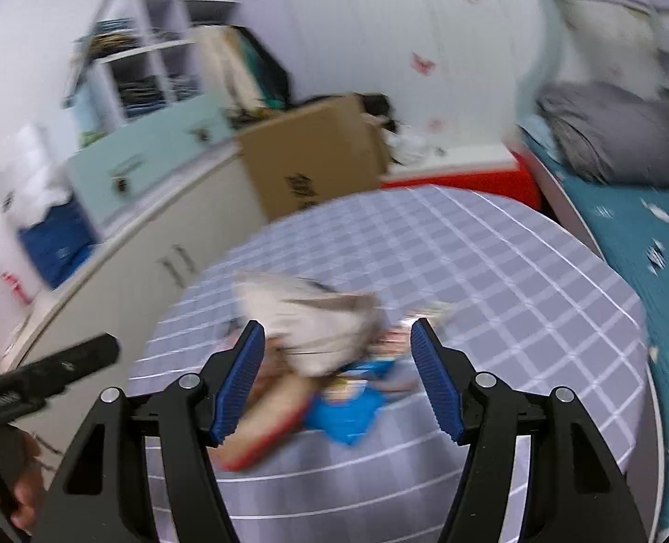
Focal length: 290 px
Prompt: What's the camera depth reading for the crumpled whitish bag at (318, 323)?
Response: 204 mm.

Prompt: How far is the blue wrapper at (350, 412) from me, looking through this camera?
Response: 182 mm.

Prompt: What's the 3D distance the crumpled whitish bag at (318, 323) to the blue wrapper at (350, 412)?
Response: 68 mm.

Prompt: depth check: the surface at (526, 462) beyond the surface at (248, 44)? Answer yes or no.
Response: No.

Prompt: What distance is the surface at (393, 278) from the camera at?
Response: 303 mm.

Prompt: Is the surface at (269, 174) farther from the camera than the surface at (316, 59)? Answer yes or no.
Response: No.

